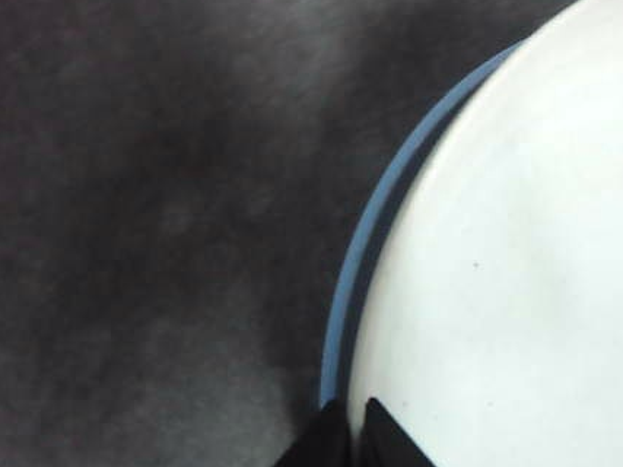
Operator: How far away from the viewer does point (471, 383) sit? No need to be exact. Reply in plain English.
Robot: Around 0.14 meters.
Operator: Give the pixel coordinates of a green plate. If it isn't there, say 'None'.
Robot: None
Operator: Is the gap between the camera and point (129, 155) smaller than 0.3 meters?
Robot: yes
